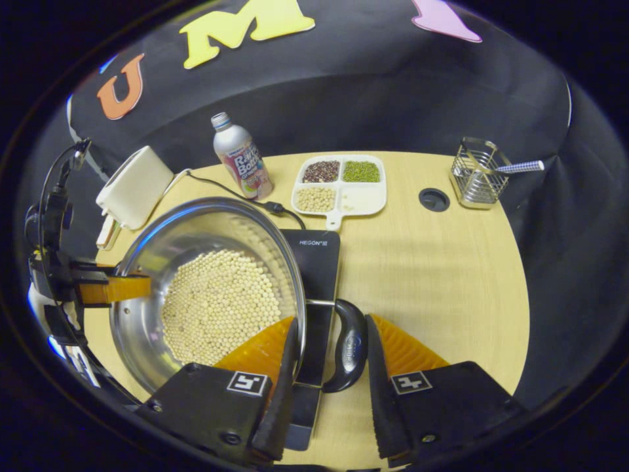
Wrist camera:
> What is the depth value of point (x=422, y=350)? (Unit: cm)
8.6 cm
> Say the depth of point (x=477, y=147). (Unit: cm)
23.4 cm
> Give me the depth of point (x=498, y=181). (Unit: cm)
21.2 cm
